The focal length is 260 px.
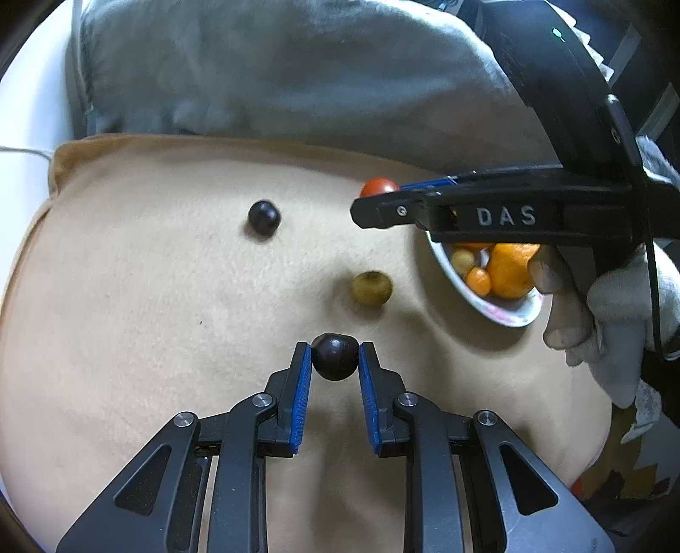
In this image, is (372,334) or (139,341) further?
(372,334)

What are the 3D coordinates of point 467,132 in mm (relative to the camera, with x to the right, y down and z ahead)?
(145, -162, 225)

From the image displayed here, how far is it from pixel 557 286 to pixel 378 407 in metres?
0.117

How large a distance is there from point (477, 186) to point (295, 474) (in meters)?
0.178

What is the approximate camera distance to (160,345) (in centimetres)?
14.2

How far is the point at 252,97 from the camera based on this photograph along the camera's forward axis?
18.5 cm

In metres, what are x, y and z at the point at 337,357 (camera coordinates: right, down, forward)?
(0.001, 0.033, 0.112)

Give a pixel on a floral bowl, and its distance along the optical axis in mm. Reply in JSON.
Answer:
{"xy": [505, 315], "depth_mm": 205}

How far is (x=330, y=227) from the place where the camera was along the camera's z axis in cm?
22.4

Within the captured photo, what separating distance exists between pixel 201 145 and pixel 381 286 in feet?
0.762

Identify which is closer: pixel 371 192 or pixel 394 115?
pixel 371 192

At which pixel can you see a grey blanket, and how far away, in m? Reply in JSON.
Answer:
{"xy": [277, 75], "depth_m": 0.170}

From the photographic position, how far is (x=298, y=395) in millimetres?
81

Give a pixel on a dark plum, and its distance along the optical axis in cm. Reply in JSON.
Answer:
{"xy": [334, 355], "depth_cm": 11.2}

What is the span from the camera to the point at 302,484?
12.7 cm

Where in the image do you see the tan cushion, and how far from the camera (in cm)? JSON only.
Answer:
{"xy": [127, 297], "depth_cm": 14.6}

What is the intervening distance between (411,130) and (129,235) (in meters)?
0.277

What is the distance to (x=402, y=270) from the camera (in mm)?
225

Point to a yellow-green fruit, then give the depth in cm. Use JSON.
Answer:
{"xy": [370, 288], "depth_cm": 18.3}

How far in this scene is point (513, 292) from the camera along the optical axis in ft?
0.689

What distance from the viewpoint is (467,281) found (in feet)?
0.749

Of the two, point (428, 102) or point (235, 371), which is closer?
point (235, 371)
